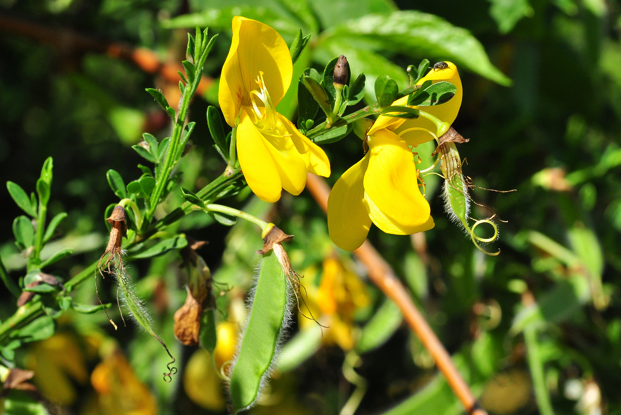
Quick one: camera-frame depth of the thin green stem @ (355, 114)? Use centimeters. 9.7 centimetres
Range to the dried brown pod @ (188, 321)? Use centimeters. 10.7 centimetres
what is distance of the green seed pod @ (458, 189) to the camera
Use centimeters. 9.6 centimetres
